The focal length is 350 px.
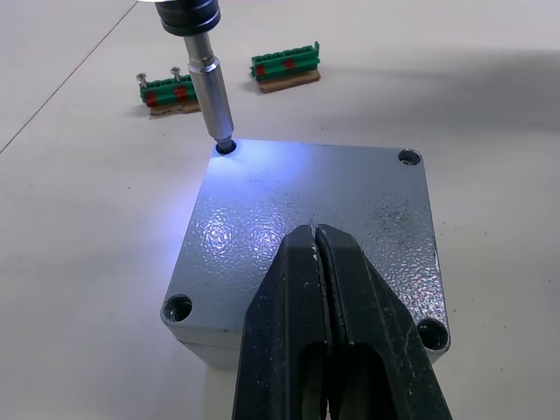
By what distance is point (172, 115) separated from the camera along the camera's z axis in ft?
0.772

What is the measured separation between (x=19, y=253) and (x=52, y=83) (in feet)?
0.500

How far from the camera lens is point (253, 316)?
0.214ft

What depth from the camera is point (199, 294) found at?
9.6 cm

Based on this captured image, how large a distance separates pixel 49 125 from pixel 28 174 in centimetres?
4.5

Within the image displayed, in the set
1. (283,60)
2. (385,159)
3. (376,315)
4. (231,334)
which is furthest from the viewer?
(283,60)

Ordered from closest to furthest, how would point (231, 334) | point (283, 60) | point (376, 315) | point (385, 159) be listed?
1. point (376, 315)
2. point (231, 334)
3. point (385, 159)
4. point (283, 60)

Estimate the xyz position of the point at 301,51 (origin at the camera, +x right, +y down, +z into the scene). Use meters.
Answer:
(0.015, -0.107, 0.238)

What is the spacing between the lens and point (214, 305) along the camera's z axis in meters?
0.094

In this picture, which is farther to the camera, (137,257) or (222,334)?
(137,257)

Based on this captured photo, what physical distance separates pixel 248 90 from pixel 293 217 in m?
0.163

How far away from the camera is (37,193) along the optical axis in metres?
0.197

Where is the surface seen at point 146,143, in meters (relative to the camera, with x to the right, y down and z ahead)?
(-0.084, -0.040, 0.220)

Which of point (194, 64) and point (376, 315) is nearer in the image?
point (376, 315)

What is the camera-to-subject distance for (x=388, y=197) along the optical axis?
0.379ft

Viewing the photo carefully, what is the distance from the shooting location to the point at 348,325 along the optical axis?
0.060 m

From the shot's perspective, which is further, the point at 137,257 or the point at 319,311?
the point at 137,257

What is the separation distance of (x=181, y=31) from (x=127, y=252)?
116 millimetres

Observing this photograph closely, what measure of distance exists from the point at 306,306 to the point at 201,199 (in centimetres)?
6.5

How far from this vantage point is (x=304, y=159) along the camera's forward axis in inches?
5.02

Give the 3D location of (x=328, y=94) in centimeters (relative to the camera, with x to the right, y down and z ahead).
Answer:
(3.4, -7.9, 24.2)

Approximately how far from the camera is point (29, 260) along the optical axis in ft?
0.561
